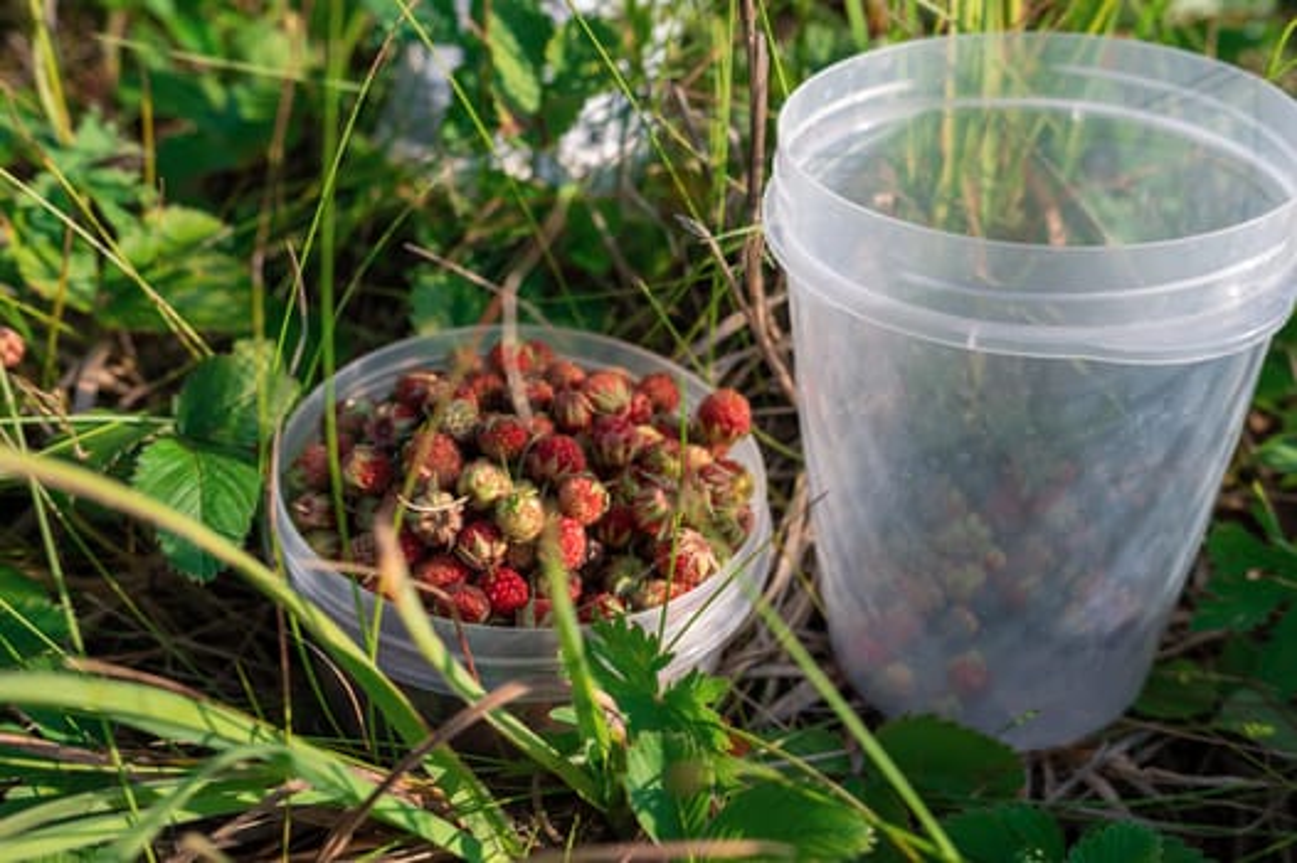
* **est. distance the translucent plastic bucket at (514,647) to the pile of wild strawberry at (531,484):** 4.0 cm
* **the strawberry leaf at (198,496) breadth:** 3.2 cm
* **width of the translucent plastic bucket at (514,647):** 10.9 cm
* **Euclidean the serrated green leaf at (953,760)–the strawberry leaf at (198,496):** 18.3 cm
